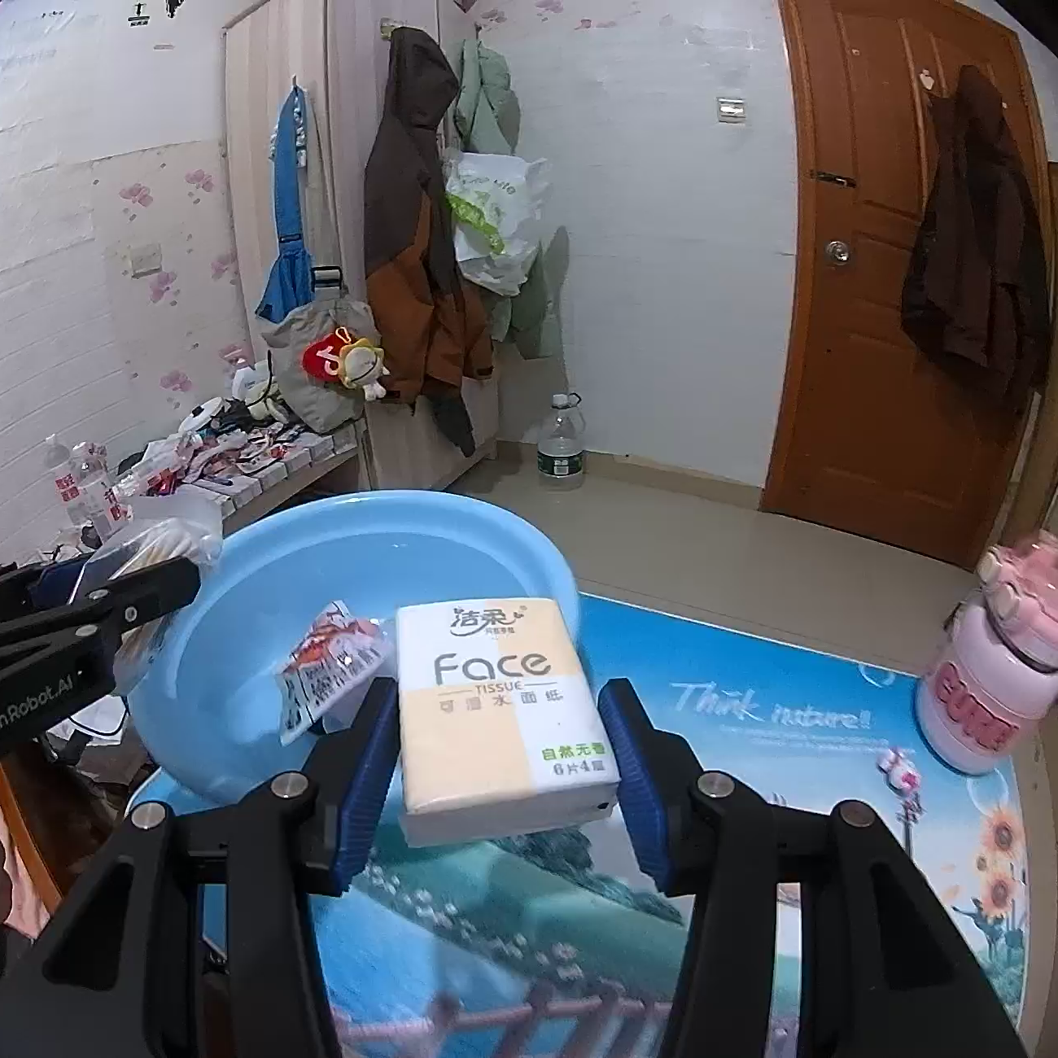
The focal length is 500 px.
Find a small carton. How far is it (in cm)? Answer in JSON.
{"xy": [504, 740], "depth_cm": 9.8}
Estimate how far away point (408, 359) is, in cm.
102.3
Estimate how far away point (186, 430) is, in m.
1.002
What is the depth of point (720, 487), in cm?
153.0
